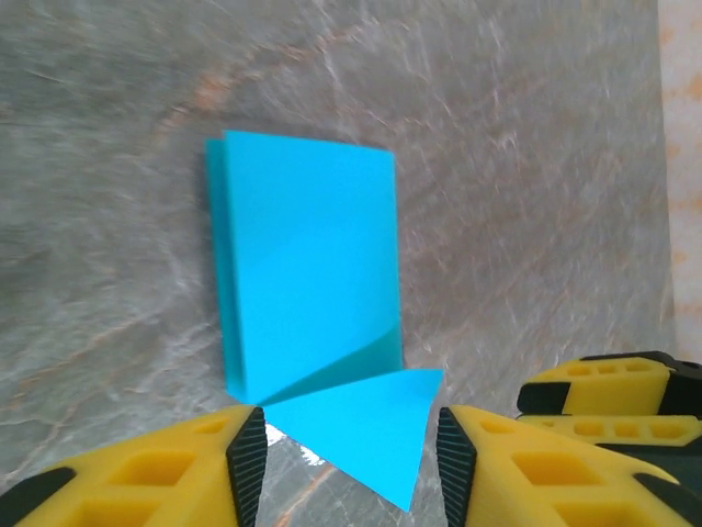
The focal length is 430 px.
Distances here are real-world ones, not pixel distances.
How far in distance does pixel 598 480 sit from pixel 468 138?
233 millimetres

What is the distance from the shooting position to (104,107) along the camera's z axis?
14.0cm

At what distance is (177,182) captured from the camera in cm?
15.5

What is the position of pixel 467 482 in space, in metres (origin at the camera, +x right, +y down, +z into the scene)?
(0.021, 0.038, 0.074)

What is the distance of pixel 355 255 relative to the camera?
0.641ft

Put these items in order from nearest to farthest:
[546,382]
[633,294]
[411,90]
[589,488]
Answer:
[589,488] → [546,382] → [411,90] → [633,294]

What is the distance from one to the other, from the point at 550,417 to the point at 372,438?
0.08 metres

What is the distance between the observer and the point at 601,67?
1.284 feet

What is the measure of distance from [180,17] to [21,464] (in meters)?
0.16

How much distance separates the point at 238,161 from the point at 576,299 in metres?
0.32

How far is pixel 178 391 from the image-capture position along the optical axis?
0.510 feet

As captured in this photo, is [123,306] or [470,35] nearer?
[123,306]

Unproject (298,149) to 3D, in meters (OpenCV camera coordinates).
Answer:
(-0.019, -0.046, 0.174)

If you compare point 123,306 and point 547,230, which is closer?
point 123,306

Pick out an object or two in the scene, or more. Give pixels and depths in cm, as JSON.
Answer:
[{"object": "folded paper", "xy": [308, 275], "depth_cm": 17.8}]

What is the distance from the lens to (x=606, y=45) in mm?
397

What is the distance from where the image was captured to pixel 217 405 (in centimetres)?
16.5

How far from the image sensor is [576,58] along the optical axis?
358 mm
